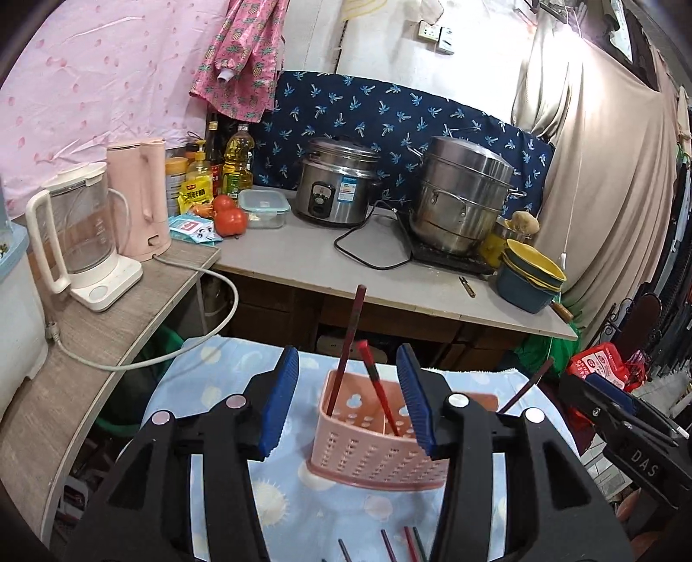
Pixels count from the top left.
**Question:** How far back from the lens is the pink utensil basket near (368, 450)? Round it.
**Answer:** 21 cm

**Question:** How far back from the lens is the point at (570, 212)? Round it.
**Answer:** 78 cm

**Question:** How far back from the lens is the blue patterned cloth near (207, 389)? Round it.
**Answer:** 31 cm

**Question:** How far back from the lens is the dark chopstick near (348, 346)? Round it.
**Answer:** 24 cm

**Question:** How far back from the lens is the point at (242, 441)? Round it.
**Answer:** 6 cm

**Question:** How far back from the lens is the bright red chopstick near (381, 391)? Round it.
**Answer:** 21 cm

